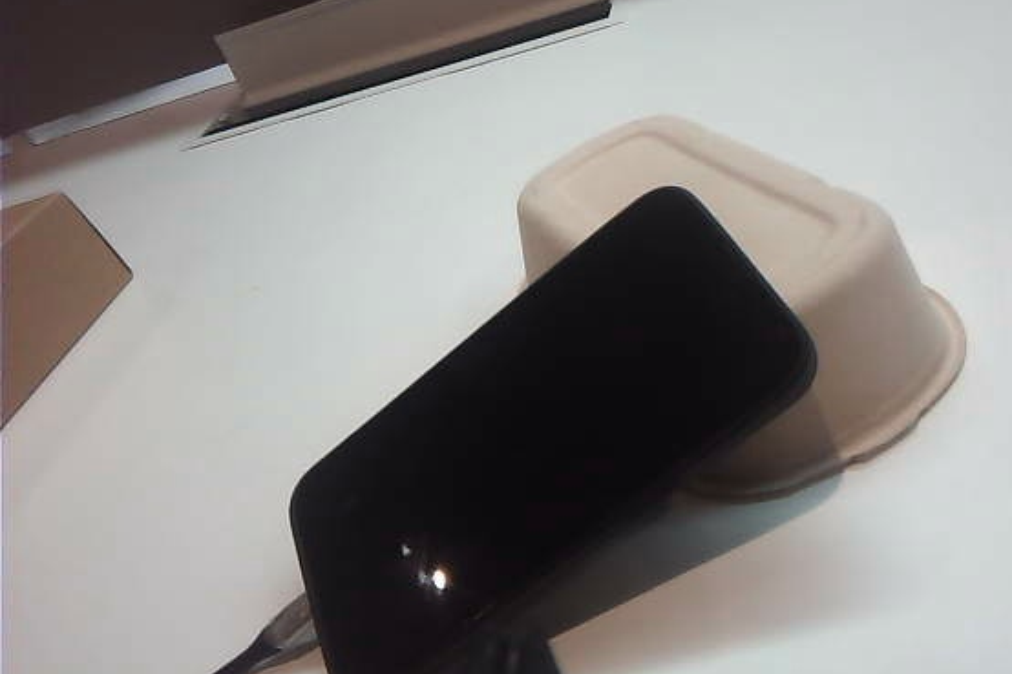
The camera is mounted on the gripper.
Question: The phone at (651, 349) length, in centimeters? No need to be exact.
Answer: 16

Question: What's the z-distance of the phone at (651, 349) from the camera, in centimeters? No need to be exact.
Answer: 23

